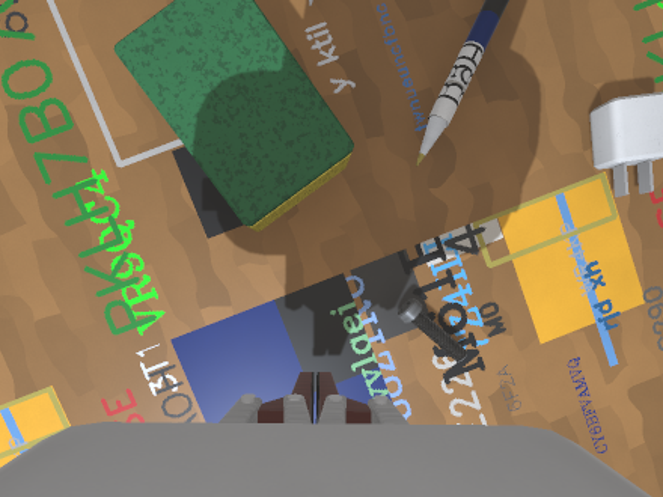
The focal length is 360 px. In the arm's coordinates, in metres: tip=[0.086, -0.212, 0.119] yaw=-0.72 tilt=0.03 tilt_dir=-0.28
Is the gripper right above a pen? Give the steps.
Pen: pixel (461, 71)
Spot straight below the gripper: (314, 376)
Offset right in the picture ≈ 0.067 m
Offset up in the picture ≈ 0.149 m
Picture right, in the arm's axes = (cos(yaw), sin(yaw)) = (cos(-0.72), sin(-0.72)) = (0.752, -0.659)
Picture up, in the arm's axes = (-sin(yaw), cos(yaw)) = (0.659, 0.752)
Move = offset right × picture right + offset up × picture up = 0.067 × (0.752, -0.659) + 0.149 × (0.659, 0.752) = (0.149, 0.068) m
Goal = tip + move = (0.086, -0.212) + (0.149, 0.068) = (0.235, -0.144) m
Length of the move = √(0.149² + 0.068²) = 0.164 m
Lined up (within 0.02 m)? 0.164 ≥ 0.02, so no
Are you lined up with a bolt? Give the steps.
Bolt: pixel (431, 329)
Spot straight below the gripper: (314, 376)
Offset right in the picture ≈ 0.058 m
Offset up in the picture ≈ 0.027 m
Picture right, in the arm's axes = (cos(yaw), sin(yaw)) = (cos(-0.72), sin(-0.72)) = (0.752, -0.659)
Picture up, in the arm's axes = (-sin(yaw), cos(yaw)) = (0.659, 0.752)
Move = offset right × picture right + offset up × picture up = 0.058 × (0.752, -0.659) + 0.027 × (0.659, 0.752) = (0.061, -0.018) m
Goal = tip + move = (0.086, -0.212) + (0.061, -0.018) = (0.147, -0.230) m
Length of the move = √(0.061² + (-0.018)²) = 0.064 m
Lined up (within 0.02 m)? 0.064 ≥ 0.02, so no
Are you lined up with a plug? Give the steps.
Plug: pixel (632, 137)
Spot straight below the gripper: (314, 376)
Offset right in the picture ≈ 0.146 m
Offset up in the picture ≈ 0.119 m
Picture right, in the arm's axes = (cos(yaw), sin(yaw)) = (cos(-0.72), sin(-0.72)) = (0.752, -0.659)
Picture up, in the arm's axes = (-sin(yaw), cos(yaw)) = (0.659, 0.752)
Move = offset right × picture right + offset up × picture up = 0.146 × (0.752, -0.659) + 0.119 × (0.659, 0.752) = (0.188, -0.007) m
Goal = tip + move = (0.086, -0.212) + (0.188, -0.007) = (0.274, -0.219) m
Length of the move = √(0.188² + (-0.007)²) = 0.188 m
Lined up (within 0.02 m)? 0.188 ≥ 0.02, so no
